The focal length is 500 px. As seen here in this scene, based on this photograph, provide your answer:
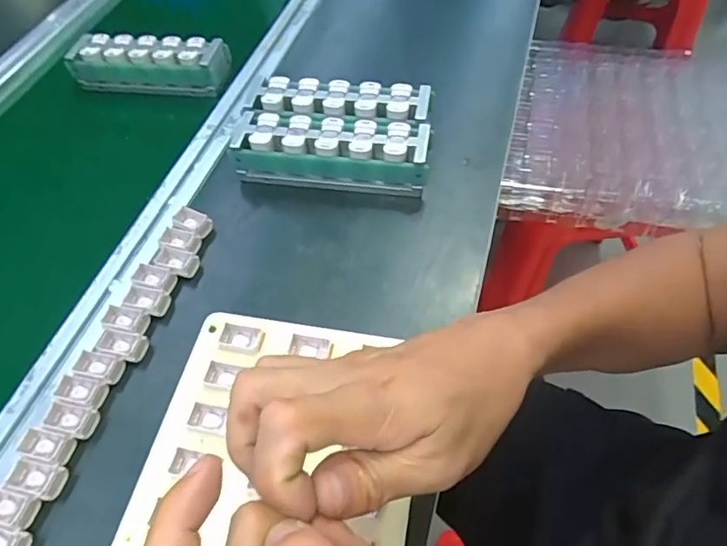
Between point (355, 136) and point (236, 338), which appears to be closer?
point (236, 338)

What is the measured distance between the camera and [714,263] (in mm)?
319

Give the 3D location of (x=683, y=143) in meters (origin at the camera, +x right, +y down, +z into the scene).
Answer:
(0.500, -0.203, 0.783)

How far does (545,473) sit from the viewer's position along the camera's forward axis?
39.6cm

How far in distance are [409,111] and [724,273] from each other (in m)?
0.309

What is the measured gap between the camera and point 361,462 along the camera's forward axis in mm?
204

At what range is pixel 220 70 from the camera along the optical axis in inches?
24.24

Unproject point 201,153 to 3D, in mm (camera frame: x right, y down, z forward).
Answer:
(-177, -130, 546)

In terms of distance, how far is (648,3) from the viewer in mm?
1706

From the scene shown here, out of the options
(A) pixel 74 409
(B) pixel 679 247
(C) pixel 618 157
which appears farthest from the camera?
(C) pixel 618 157

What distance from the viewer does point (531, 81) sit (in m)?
0.886

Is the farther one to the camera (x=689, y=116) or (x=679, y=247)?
(x=689, y=116)

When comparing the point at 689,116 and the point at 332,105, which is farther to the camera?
the point at 689,116

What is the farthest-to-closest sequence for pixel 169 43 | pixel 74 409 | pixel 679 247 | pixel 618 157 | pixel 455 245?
pixel 618 157
pixel 169 43
pixel 455 245
pixel 74 409
pixel 679 247

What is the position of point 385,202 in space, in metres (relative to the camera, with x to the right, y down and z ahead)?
(0.022, -0.072, 0.506)

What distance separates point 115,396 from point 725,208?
78.2 centimetres

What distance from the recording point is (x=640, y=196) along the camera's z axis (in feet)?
2.343

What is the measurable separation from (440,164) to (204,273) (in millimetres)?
256

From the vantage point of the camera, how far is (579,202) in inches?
29.80

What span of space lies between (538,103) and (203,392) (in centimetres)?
75.2

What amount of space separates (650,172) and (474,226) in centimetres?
42.6

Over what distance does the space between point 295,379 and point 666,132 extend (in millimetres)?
818

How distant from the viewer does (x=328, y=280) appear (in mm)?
444
